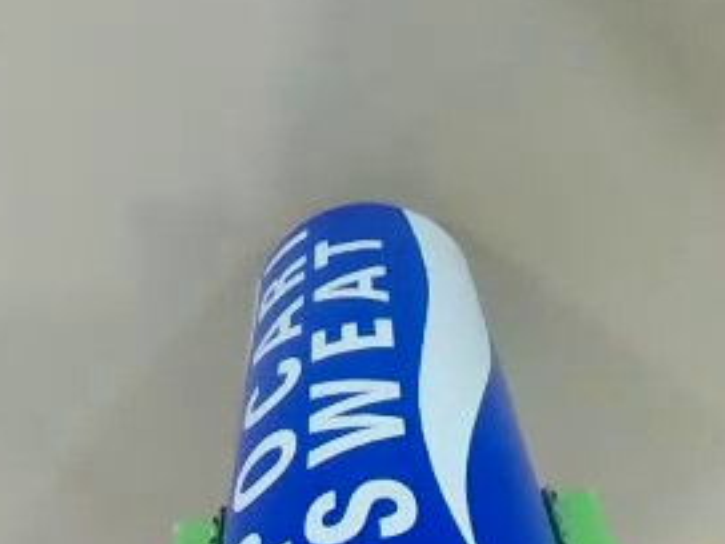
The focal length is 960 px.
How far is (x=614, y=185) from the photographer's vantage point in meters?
0.231

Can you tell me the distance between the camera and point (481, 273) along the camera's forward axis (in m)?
0.240

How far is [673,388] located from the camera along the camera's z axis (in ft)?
0.822

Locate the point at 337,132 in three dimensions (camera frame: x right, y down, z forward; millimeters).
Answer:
(-6, -33, 228)

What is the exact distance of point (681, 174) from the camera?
0.752ft

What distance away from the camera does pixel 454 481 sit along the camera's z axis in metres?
0.129

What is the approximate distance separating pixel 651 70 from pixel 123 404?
16.3 cm

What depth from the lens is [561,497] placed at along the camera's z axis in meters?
0.145

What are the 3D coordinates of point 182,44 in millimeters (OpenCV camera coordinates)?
(-43, -54, 221)

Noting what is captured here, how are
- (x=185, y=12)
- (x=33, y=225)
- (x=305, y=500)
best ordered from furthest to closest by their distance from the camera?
(x=33, y=225), (x=185, y=12), (x=305, y=500)

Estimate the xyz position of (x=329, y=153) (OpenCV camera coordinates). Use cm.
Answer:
(-0.8, -2.9, 23.0)

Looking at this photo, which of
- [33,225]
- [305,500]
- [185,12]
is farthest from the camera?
[33,225]

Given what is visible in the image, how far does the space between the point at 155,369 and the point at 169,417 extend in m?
0.015

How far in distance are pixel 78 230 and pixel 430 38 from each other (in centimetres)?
10.0

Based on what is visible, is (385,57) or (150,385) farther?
(150,385)

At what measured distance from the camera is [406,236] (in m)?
0.204

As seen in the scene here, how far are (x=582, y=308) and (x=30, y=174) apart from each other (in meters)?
0.145

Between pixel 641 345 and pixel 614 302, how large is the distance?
0.049 ft

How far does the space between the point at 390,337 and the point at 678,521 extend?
15.0 centimetres

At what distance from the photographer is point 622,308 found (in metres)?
0.243

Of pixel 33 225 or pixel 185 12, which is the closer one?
pixel 185 12

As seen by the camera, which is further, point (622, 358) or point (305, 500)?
point (622, 358)

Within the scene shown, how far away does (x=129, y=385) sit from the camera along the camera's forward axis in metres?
0.254
